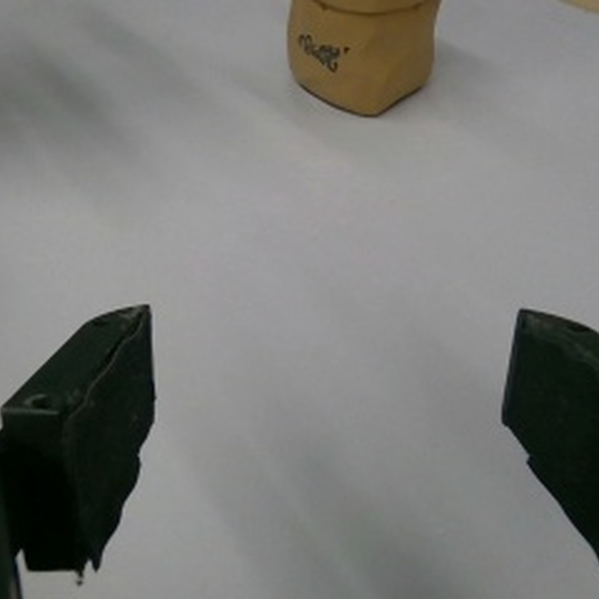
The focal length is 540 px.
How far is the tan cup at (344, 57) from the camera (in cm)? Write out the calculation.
True size: about 7.9 cm
Edge pixels: (290, 57), (433, 57)
Size in the image = 433 - 290 = 143 px
Distance = focal length * true size / size in the image = 540 * 7.9 / 143 = 29.8 cm
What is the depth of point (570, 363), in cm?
8.4
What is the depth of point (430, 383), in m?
0.202
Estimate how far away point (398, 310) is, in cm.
22.3
